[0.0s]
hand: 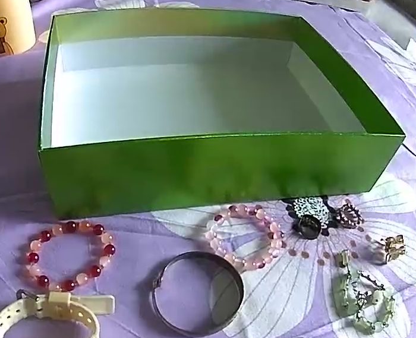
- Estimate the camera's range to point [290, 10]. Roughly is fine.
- 0.61 meters.
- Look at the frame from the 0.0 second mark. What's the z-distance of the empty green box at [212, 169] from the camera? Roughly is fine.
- 0.25 meters.
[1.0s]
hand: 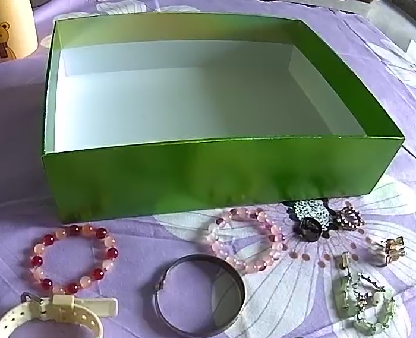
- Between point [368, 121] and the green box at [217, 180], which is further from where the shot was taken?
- Point [368, 121].
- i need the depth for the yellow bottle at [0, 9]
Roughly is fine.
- 0.35 meters.
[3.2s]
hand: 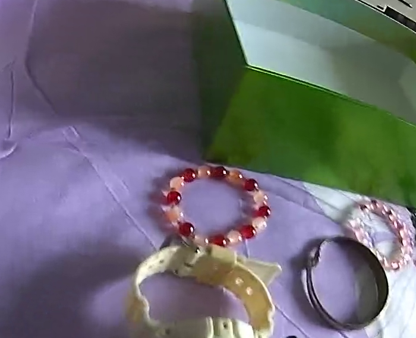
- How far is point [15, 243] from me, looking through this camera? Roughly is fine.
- 0.15 meters.
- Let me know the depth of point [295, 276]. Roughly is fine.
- 0.19 meters.
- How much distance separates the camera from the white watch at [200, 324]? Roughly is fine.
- 0.12 meters.
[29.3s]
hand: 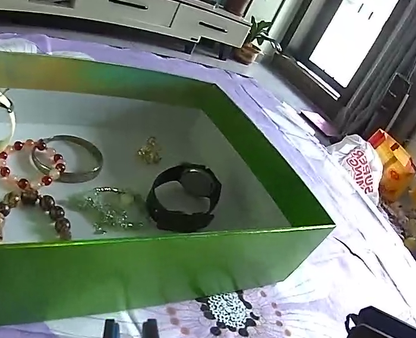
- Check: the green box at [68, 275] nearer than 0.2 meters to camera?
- Yes.
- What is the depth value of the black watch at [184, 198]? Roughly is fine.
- 0.33 meters.
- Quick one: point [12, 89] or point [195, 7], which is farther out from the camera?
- Point [195, 7].
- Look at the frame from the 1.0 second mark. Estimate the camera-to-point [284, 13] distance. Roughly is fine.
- 0.61 meters.
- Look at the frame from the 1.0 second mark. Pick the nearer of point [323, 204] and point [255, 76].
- Point [323, 204].
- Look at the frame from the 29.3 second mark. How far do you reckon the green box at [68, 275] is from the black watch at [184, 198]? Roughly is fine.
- 0.18 meters.
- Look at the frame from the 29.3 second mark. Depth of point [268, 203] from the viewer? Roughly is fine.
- 0.32 meters.
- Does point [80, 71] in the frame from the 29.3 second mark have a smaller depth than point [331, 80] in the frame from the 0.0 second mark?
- Yes.
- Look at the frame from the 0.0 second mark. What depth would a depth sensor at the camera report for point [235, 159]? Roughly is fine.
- 0.24 meters.
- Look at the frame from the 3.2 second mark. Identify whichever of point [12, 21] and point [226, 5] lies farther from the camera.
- Point [12, 21].
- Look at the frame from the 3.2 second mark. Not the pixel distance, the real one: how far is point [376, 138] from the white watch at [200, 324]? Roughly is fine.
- 0.15 meters.
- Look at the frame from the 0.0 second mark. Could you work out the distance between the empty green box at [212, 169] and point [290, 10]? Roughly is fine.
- 0.48 meters.
